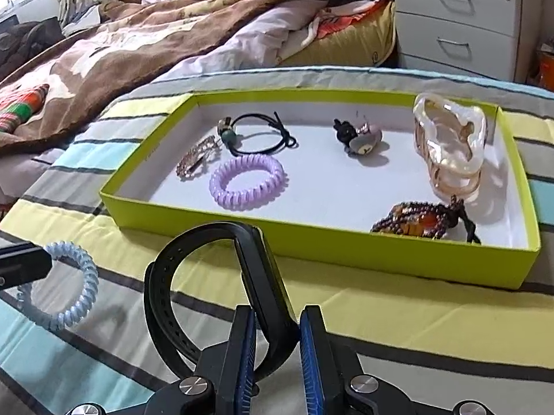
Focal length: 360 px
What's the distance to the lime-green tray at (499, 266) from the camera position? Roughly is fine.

6 inches

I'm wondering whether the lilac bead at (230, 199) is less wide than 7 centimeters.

Yes

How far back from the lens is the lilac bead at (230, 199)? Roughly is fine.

9 inches

